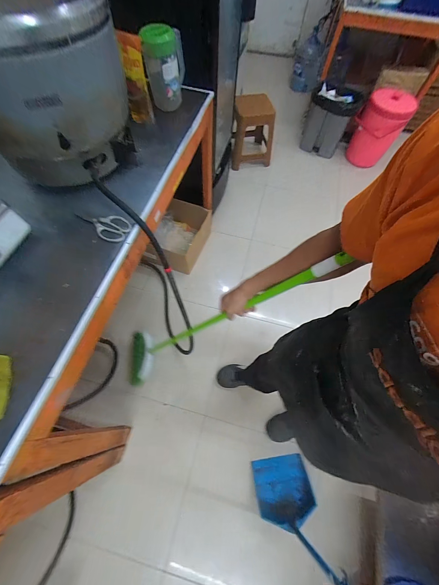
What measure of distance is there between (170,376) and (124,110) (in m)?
1.19

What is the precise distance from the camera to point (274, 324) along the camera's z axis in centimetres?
153.4

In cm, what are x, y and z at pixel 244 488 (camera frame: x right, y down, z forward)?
(11.9, 91.7, 115.1)

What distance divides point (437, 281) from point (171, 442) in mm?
1333

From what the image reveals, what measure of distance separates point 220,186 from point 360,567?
6.762 feet

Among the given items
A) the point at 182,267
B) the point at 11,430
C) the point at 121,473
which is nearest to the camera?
the point at 11,430

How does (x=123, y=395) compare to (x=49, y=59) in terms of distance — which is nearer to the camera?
(x=49, y=59)

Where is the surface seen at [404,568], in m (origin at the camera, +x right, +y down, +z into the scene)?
(0.701, 1.050, 0.935)

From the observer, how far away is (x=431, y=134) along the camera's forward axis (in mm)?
222

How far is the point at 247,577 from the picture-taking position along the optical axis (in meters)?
1.06

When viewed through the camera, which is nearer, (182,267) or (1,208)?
(1,208)

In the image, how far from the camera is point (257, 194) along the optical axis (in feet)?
7.19

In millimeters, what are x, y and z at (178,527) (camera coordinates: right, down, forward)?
(-185, 1064, 1112)

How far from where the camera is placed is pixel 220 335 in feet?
4.90

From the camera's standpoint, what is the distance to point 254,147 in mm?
2380

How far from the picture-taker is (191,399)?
1.31 metres

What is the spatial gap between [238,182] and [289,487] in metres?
2.09

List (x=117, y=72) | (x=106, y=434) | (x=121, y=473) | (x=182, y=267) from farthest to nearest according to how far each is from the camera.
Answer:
(x=182, y=267)
(x=121, y=473)
(x=106, y=434)
(x=117, y=72)

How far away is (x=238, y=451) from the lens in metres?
1.22

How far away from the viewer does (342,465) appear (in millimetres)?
544

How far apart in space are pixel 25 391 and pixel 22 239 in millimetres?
437

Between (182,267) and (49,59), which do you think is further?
(182,267)

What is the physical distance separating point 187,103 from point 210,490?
5.867ft
